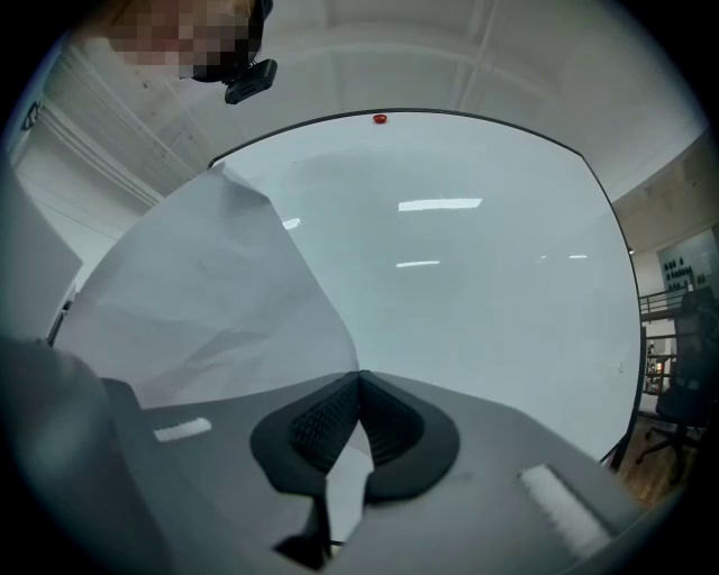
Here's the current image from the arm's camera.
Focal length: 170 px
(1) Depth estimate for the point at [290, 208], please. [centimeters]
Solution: Roughly 24.2 cm
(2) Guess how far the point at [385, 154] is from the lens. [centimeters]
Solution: Roughly 24.7 cm
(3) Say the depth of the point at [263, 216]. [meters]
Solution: Roughly 0.241 m
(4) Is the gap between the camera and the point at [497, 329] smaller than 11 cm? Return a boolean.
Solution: False
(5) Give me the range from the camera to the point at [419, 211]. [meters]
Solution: Roughly 0.215 m
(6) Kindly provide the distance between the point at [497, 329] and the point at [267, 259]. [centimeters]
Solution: Roughly 31.1 cm
